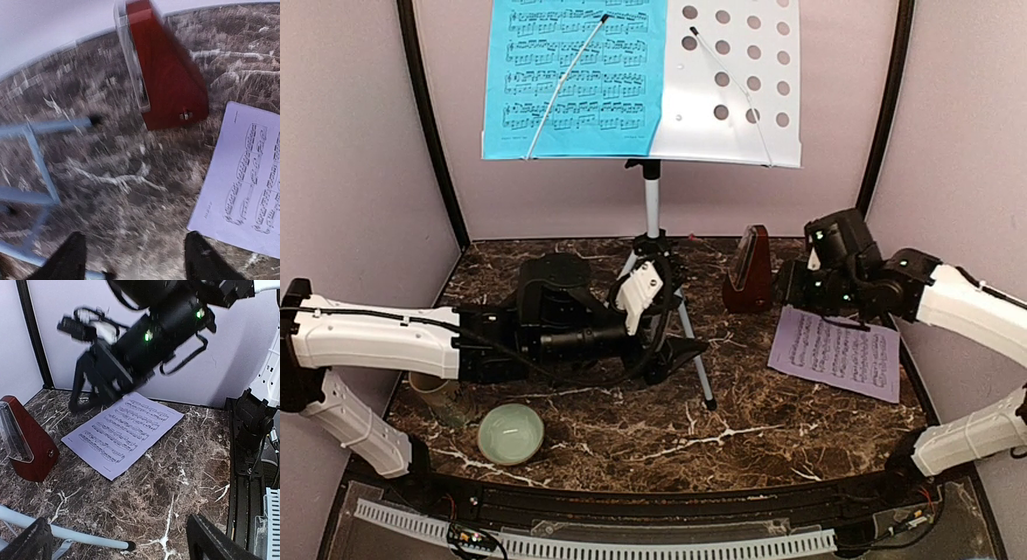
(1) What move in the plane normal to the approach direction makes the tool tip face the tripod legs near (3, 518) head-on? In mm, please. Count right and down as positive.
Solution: -103, 51
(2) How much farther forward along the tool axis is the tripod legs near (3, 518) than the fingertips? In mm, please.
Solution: 36
